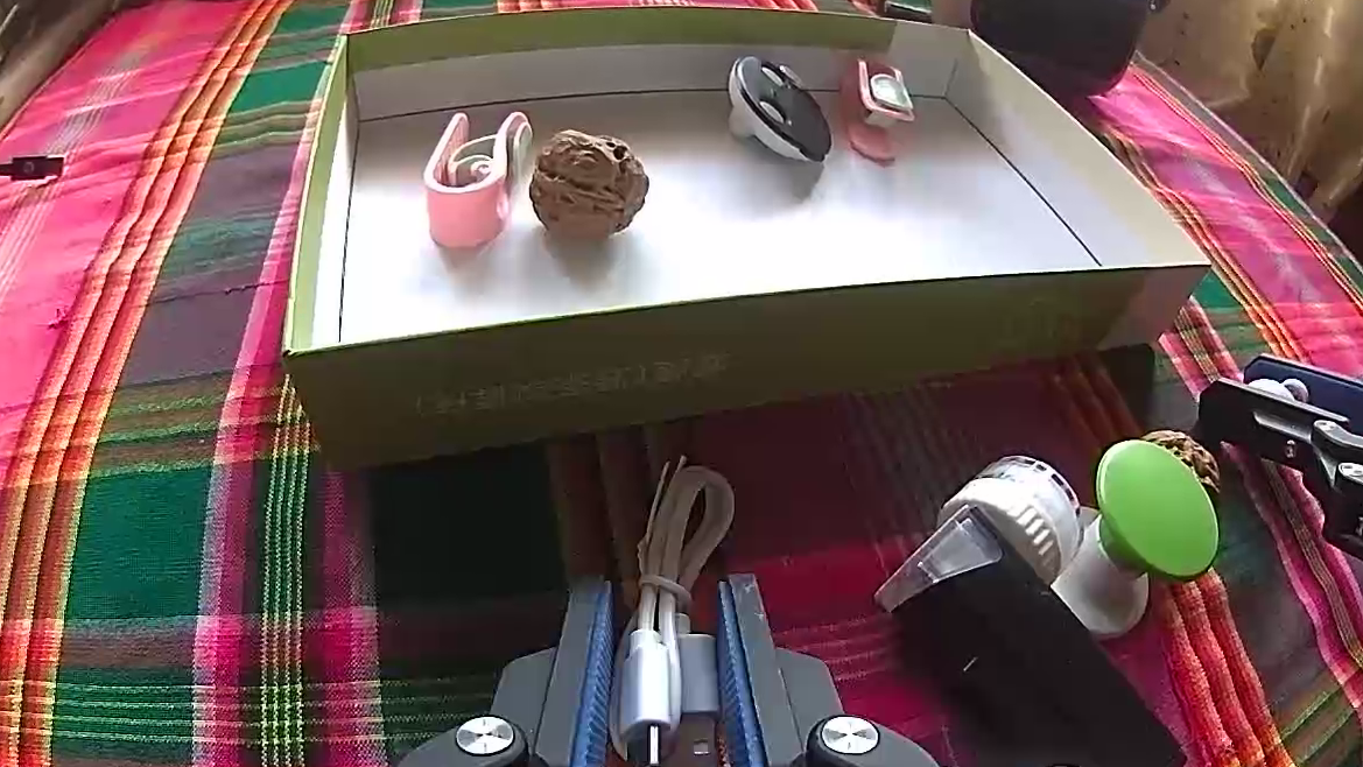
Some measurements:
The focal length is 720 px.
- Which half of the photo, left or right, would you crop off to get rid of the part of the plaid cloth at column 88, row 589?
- Left.
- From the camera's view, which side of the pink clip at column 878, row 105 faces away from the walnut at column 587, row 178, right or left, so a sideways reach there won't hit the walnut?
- Right.
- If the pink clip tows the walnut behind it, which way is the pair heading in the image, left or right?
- Right.
